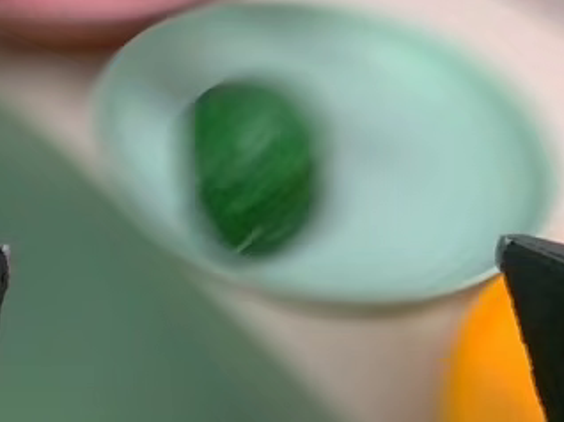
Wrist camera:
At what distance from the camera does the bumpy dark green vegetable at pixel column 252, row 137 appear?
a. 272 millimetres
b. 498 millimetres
a. 272 millimetres
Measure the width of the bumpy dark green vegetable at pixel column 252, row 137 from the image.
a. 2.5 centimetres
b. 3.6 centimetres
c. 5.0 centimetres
c. 5.0 centimetres
